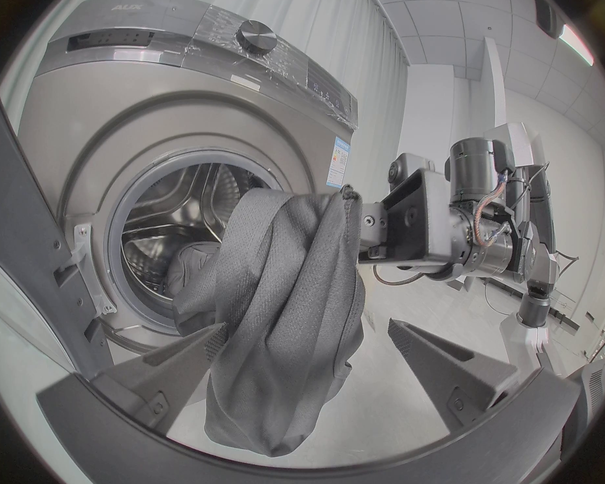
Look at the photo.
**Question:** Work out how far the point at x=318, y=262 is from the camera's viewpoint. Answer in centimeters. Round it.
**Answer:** Roughly 9 centimeters.

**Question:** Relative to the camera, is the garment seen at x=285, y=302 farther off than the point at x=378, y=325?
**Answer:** nope

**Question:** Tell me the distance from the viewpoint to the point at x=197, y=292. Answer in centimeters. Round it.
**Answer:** Depth: 10 centimeters.

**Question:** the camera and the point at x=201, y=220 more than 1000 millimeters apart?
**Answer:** nope

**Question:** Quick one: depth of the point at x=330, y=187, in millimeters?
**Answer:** Roughly 378 millimeters from the viewpoint.

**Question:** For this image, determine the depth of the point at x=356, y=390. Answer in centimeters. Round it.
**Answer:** 46 centimeters or so.

